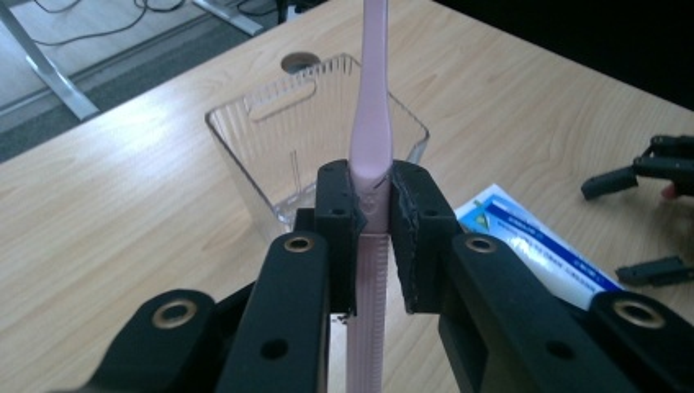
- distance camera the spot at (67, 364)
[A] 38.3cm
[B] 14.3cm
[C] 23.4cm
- [C]
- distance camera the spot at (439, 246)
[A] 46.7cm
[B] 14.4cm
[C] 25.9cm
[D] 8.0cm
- [D]
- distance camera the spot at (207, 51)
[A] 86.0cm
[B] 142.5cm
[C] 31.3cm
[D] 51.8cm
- [B]
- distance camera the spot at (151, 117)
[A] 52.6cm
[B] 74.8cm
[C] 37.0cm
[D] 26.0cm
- [C]
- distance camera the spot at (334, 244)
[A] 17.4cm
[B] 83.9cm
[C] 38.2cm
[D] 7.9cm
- [D]
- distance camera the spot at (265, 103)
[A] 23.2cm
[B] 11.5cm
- [A]
